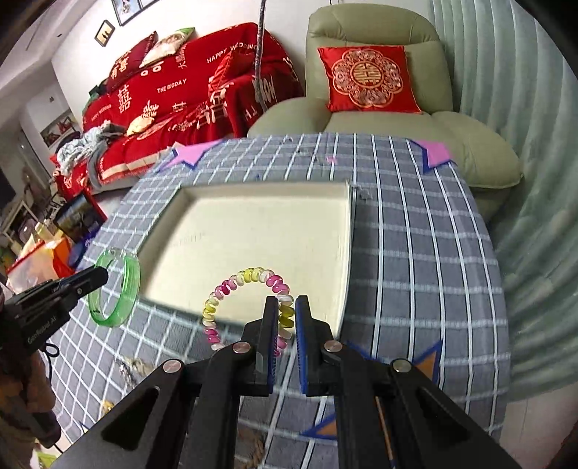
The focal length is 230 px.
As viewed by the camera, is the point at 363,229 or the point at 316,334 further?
the point at 363,229

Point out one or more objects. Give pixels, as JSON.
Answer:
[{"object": "beaded bracelet", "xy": [250, 275]}]

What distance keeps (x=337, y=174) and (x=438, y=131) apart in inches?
23.26

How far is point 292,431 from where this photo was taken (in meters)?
0.149

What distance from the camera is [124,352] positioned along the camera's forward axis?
0.217 m

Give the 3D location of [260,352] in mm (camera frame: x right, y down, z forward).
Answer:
(-10, 41, 71)

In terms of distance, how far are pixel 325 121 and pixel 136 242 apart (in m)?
0.750

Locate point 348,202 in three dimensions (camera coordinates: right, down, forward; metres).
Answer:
(0.078, -0.043, 0.289)

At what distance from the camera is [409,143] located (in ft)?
1.357

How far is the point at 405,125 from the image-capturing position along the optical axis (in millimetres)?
683

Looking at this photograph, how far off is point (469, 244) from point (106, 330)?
0.552m

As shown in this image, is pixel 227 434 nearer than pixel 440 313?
Yes

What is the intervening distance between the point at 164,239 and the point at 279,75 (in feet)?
4.118

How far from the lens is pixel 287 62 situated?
1168mm

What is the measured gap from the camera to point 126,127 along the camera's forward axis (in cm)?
150.2

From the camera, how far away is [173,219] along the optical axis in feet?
1.162

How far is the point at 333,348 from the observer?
2.82 inches

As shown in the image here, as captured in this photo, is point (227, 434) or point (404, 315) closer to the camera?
point (227, 434)
